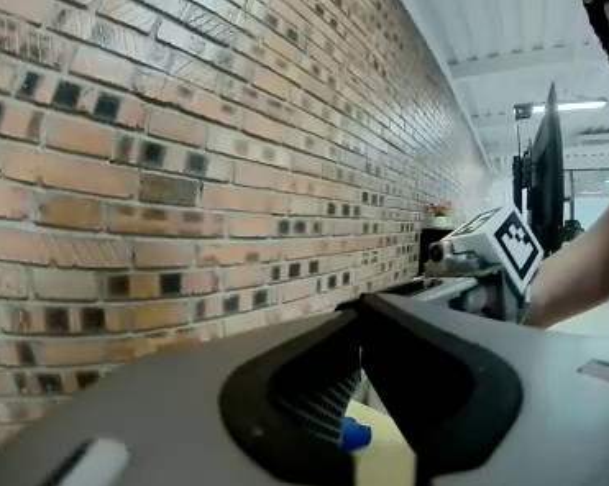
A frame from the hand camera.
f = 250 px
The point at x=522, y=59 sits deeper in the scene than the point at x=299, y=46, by 30.7 in.
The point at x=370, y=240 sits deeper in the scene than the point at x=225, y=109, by 20.2 in.
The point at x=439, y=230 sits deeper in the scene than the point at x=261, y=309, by 28.1 in.
